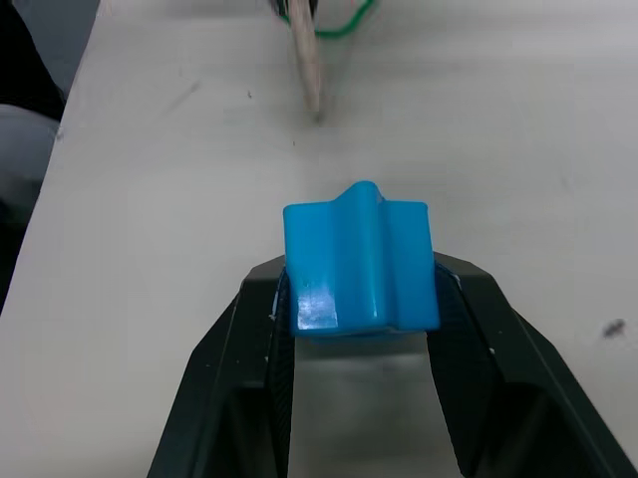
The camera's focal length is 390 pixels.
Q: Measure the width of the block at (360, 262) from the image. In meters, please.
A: 0.031 meters.
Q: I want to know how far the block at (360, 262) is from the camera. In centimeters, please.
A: 7.4 centimeters.
